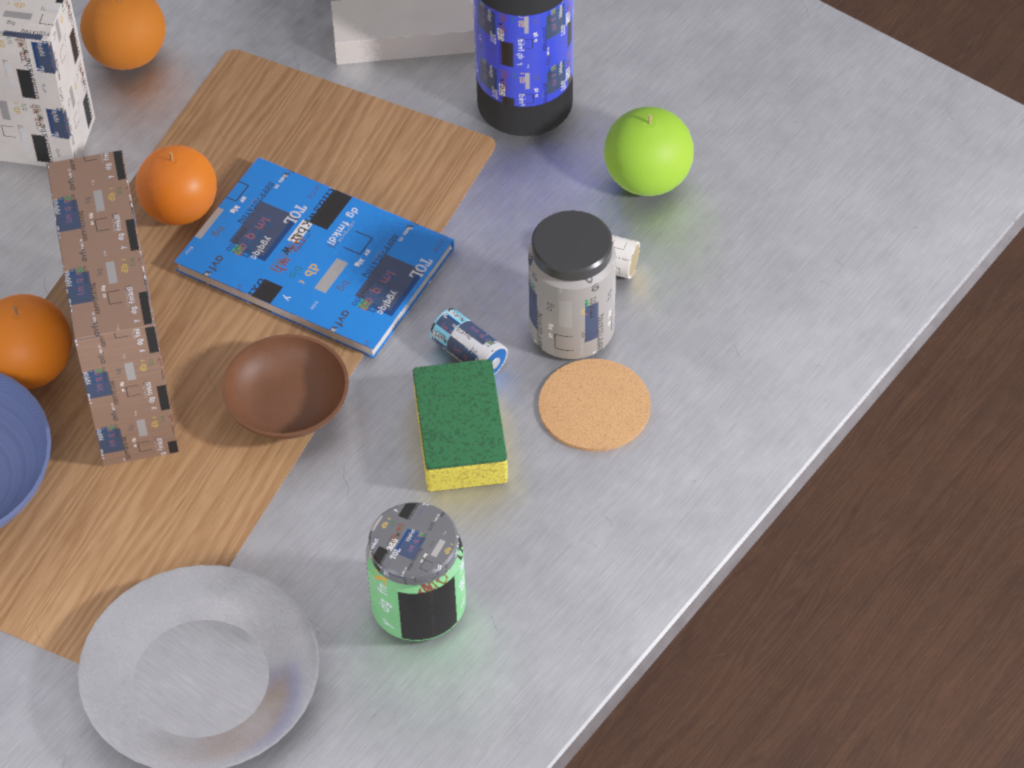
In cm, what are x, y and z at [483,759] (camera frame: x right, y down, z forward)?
(-2.2, 28.9, 214.1)

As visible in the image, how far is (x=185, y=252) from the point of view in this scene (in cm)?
243.1

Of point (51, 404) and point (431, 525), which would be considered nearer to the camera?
point (431, 525)

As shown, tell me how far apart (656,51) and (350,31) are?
285 millimetres

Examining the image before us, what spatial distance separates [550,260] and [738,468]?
232 mm

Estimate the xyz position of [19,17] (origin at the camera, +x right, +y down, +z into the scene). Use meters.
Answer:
(-0.423, -0.315, 2.390)

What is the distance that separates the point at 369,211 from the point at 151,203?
19.1cm

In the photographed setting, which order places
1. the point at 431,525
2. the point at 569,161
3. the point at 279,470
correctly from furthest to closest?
the point at 569,161 → the point at 279,470 → the point at 431,525

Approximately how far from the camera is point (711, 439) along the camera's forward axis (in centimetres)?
231.9

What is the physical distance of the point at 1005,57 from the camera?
3543 mm

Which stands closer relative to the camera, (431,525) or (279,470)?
(431,525)

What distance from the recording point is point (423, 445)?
89.55 inches

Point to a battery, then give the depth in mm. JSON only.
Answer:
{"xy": [466, 339], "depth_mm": 2346}

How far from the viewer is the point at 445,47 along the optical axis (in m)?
2.578

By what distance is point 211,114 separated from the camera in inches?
100.22

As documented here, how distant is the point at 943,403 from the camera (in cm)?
321.8

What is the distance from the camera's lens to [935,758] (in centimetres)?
294.0

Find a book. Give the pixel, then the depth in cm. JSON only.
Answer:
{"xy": [315, 256], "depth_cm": 242.6}

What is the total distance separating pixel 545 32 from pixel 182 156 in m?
0.335
